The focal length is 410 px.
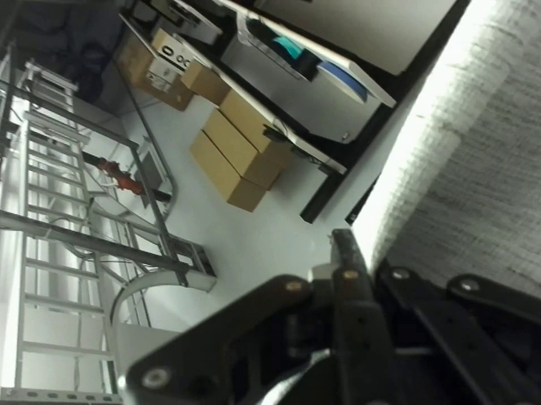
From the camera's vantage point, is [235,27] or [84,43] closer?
[235,27]

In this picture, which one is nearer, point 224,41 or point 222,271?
point 222,271

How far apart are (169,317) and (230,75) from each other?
1428mm

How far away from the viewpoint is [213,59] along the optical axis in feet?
7.836

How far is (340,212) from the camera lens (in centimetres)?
176.5

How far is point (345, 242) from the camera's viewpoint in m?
0.154

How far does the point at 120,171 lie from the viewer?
9.927 feet

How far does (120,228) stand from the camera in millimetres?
2225

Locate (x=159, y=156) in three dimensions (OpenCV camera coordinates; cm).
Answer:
(-87.8, -36.7, 327.0)

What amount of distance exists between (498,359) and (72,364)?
1417 millimetres

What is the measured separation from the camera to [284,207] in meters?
2.036

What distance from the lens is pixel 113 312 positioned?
1540mm

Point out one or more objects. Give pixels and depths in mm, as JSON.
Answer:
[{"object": "pale floor", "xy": [226, 242], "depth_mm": 2298}]

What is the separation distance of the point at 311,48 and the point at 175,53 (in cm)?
135.6

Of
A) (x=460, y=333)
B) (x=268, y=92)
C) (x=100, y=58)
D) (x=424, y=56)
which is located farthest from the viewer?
(x=100, y=58)

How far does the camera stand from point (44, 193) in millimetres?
1918

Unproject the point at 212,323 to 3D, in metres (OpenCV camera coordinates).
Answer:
(-0.015, 0.030, 0.104)

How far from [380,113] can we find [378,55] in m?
0.315
